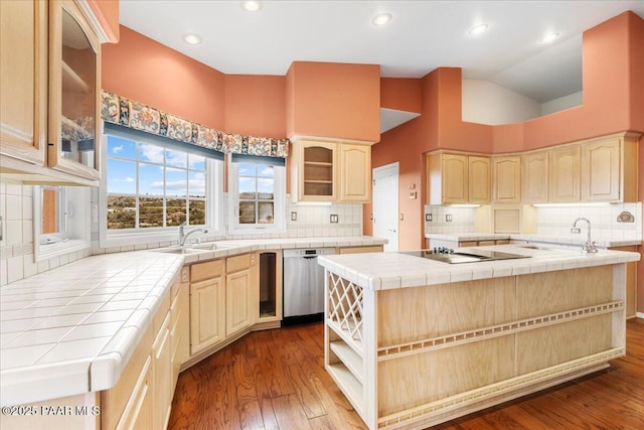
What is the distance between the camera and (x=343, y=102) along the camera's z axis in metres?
3.53

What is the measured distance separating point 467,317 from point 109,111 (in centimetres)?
283

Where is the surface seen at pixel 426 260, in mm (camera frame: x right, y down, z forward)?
(670, 291, 1882)

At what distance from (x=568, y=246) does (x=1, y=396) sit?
4.67 meters

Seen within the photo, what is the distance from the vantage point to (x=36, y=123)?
92 centimetres

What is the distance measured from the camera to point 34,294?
1138 mm

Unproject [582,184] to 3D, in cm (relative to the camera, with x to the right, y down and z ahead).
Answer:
(325, -38, 366)

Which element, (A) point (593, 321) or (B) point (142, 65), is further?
(B) point (142, 65)

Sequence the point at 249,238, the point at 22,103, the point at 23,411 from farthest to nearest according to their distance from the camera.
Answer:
the point at 249,238 → the point at 22,103 → the point at 23,411

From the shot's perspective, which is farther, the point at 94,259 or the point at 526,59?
the point at 526,59

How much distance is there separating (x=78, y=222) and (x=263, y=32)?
91.9 inches

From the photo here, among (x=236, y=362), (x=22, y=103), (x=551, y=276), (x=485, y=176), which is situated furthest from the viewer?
(x=485, y=176)

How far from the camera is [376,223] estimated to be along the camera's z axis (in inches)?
223

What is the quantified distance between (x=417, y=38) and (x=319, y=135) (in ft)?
4.92

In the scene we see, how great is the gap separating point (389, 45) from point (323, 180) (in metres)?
1.69

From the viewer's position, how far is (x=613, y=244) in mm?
3143

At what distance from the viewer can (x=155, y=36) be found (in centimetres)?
274

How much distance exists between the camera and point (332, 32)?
297cm

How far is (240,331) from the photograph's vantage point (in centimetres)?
278

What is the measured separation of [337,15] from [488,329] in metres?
2.86

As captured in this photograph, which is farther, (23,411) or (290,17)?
(290,17)

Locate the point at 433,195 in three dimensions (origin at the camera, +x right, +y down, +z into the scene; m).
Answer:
(1.65, -0.28, 4.34)

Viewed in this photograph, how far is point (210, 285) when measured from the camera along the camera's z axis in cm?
238
